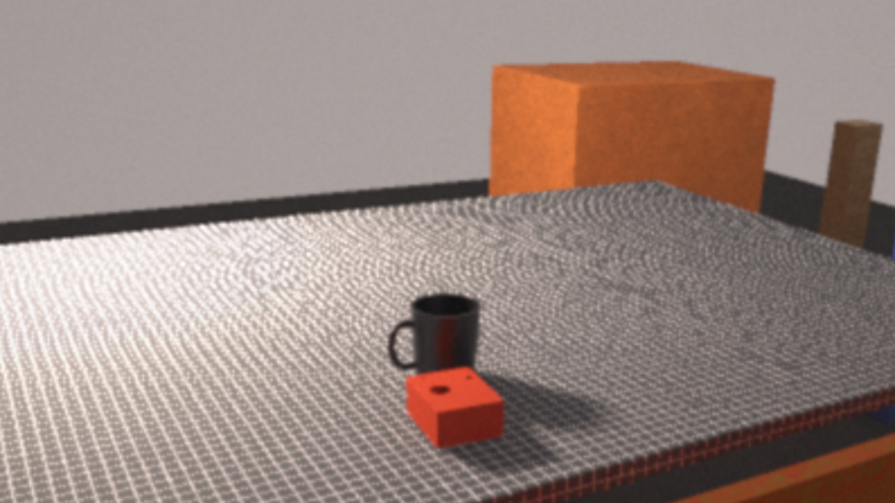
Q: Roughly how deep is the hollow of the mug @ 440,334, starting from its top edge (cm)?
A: 9.9 centimetres.
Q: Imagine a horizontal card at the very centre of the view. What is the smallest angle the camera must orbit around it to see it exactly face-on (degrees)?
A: 73 deg.
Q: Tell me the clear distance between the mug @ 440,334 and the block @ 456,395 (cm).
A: 3.8 centimetres.
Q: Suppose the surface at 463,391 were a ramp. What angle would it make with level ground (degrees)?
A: 0 deg.
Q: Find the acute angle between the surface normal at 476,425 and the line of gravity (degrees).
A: 90 deg.
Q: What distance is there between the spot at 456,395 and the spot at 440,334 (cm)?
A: 12.1 centimetres.
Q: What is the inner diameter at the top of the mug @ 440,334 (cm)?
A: 8.4 centimetres.
